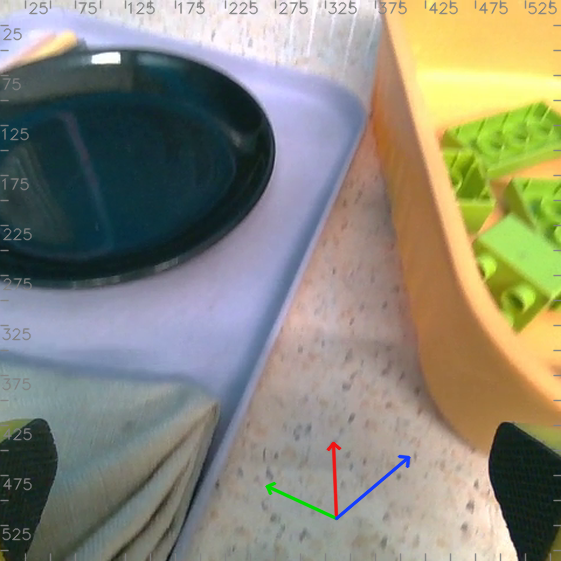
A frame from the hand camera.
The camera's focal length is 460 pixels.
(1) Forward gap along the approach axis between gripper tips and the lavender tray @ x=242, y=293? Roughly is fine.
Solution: About 88 mm
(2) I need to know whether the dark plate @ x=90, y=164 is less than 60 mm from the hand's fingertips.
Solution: Nope
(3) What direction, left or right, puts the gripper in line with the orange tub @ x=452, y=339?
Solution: Right
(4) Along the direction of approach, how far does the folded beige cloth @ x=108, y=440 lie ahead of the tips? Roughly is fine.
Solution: About 19 mm
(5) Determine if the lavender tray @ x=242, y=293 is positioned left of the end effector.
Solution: Yep
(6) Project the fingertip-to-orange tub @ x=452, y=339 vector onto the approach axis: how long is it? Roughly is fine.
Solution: About 35 mm
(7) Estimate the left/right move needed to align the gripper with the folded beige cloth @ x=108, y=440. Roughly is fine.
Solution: Left by 43 mm
